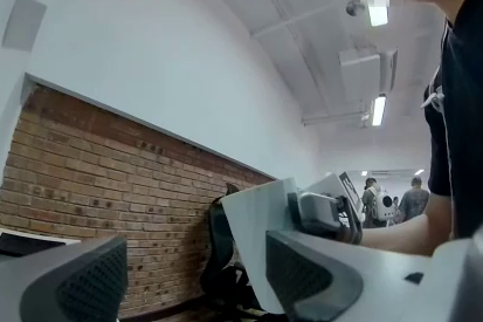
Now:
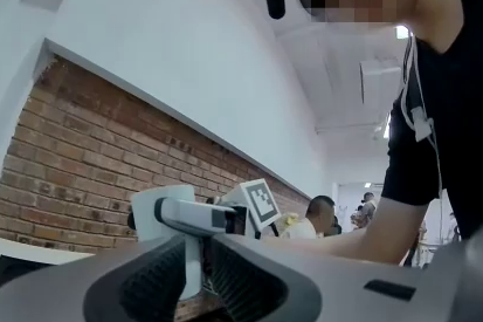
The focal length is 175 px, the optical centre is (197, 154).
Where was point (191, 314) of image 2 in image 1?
[175, 300]
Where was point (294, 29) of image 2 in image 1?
[269, 26]
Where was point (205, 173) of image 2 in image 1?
[178, 171]
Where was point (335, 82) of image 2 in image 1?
[316, 74]
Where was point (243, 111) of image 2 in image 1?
[212, 112]
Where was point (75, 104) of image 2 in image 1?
[56, 121]
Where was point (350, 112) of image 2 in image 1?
[336, 103]
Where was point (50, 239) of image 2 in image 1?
[43, 231]
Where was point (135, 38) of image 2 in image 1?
[100, 60]
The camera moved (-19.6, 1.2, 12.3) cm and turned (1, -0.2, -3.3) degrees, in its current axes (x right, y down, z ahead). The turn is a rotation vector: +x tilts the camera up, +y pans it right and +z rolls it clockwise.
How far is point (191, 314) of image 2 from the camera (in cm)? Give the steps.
In image 1: (175, 300)
Lens distortion: too large to triangulate
Estimated depth ~ 102.5 cm
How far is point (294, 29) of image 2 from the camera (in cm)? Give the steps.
In image 1: (269, 26)
Lens distortion: too large to triangulate
Estimated depth ~ 165.3 cm
